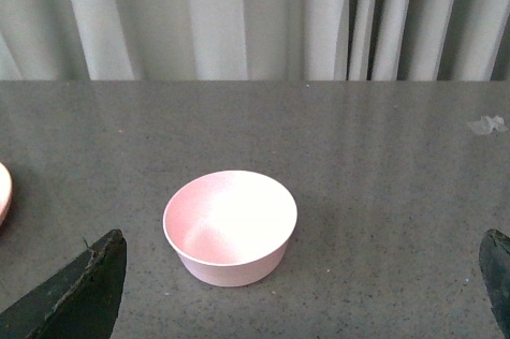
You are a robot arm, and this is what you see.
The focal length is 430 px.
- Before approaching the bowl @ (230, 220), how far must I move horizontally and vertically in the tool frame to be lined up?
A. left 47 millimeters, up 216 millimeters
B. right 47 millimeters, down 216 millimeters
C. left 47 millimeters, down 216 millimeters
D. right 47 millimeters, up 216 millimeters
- C.
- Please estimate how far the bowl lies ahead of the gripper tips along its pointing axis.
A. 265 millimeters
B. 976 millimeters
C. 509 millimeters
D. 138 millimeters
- A.
